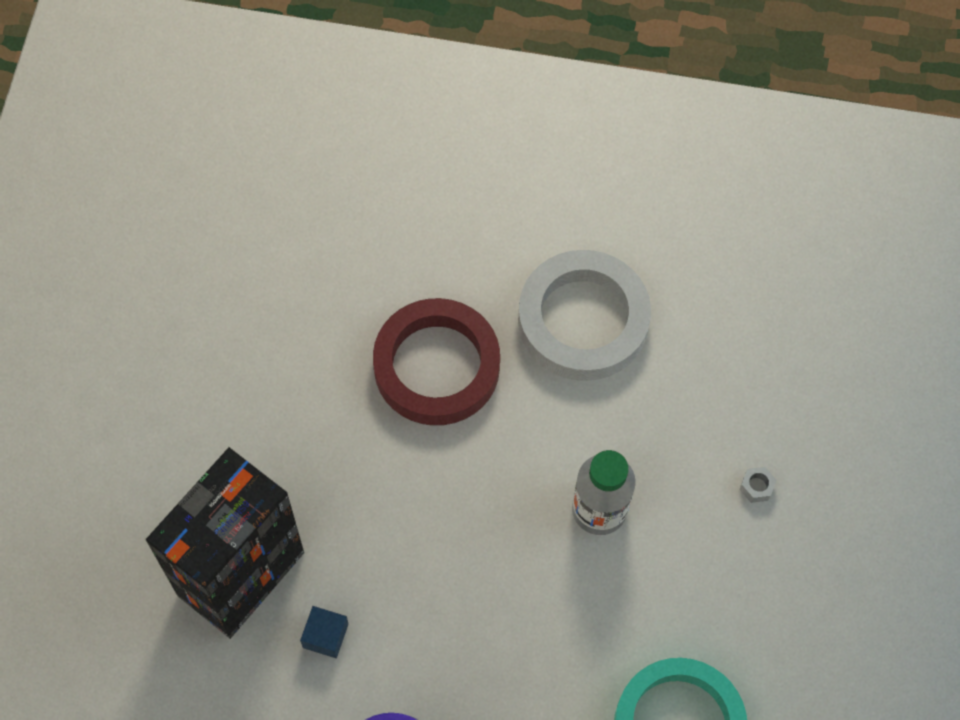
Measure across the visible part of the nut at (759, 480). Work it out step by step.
Real span ≈ 3.2 cm
Opposite edges: (751, 501), (765, 467)
Span in the image = sqrt((765 - 751)^2 + (501 - 467)^2) = 37 px
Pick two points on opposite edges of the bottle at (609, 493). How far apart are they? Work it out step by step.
Real span ≈ 4.5 cm
Opposite edges: (576, 484), (630, 500)
Span in the image = sqrt((630 - 576)^2 + (500 - 484)^2) = 56 px
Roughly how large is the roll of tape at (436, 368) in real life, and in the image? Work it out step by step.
Real span ≈ 11.3 cm
Opposite edges: (436, 298), (436, 425)
Span in the image = 425 - 298 = 127 px
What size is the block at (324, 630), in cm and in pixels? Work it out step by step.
Real span ≈ 3.4 cm
Opposite edges: (317, 652), (331, 611)
Span in the image = sqrt((331 - 317)^2 + (652 - 611)^2) = 43 px
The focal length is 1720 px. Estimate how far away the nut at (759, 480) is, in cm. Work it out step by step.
Distance from the camera = focal length * real span / span in the image = 1720 * 3.2 / 37 = 148.8 cm
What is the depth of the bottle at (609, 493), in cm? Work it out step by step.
Distance from the camera = focal length * real span / span in the image = 1720 * 4.5 / 56 = 138.2 cm
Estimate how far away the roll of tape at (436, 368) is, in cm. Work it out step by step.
Distance from the camera = focal length * real span / span in the image = 1720 * 11.3 / 127 = 153.0 cm
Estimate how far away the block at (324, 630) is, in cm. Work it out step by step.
Distance from the camera = focal length * real span / span in the image = 1720 * 3.4 / 43 = 136.0 cm
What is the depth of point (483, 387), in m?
1.452
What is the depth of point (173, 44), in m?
1.610
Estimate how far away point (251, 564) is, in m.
1.310
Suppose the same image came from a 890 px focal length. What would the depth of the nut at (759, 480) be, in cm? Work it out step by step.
Distance from the camera = focal length * real span / span in the image = 890 * 3.2 / 37 = 77.0 cm
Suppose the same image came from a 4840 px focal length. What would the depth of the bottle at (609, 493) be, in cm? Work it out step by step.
Distance from the camera = focal length * real span / span in the image = 4840 * 4.5 / 56 = 388.9 cm
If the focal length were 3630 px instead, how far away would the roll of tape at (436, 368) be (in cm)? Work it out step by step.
Distance from the camera = focal length * real span / span in the image = 3630 * 11.3 / 127 = 323.0 cm
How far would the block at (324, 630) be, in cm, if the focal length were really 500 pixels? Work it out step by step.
Distance from the camera = focal length * real span / span in the image = 500 * 3.4 / 43 = 39.5 cm
